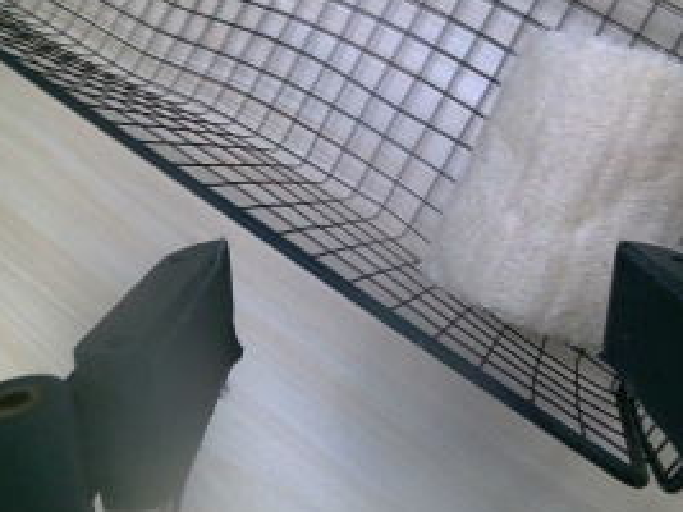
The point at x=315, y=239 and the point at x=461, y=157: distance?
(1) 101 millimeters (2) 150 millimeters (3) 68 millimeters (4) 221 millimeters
3
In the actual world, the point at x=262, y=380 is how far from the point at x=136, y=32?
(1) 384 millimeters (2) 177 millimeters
2
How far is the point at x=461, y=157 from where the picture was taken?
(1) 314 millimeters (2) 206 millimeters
2
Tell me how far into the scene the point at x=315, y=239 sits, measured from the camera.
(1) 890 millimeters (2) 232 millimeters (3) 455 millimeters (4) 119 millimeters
2
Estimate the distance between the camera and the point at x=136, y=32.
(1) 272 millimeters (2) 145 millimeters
1
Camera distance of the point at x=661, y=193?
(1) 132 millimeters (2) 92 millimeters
1
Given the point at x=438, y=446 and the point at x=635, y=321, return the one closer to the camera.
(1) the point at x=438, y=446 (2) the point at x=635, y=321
2
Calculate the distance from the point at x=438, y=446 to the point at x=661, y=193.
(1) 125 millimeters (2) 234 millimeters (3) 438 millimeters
1
